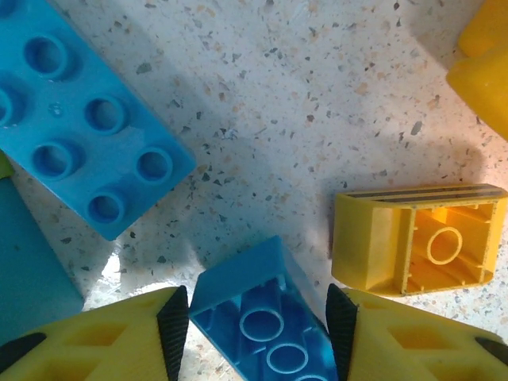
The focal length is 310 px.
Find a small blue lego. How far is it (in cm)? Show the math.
Pixel: (76, 128)
Endpoints: (16, 160), (111, 70)
Apparent span = √((111 - 16)² + (160 - 70)²) = 131 px
Physical span ≈ 3.1 cm
Distance from the camera = focal length × physical span / apparent span = 310 × 3.1 / 131 = 7.3 cm
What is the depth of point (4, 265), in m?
0.08
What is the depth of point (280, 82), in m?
0.10
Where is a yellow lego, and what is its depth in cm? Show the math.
Pixel: (417, 240)
Endpoints: (333, 245), (500, 236)
Apparent span = √((500 - 333)² + (245 - 236)²) = 167 px
Physical span ≈ 5.6 cm
Distance from the camera = focal length × physical span / apparent span = 310 × 5.6 / 167 = 10.4 cm
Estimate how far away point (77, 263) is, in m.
0.10
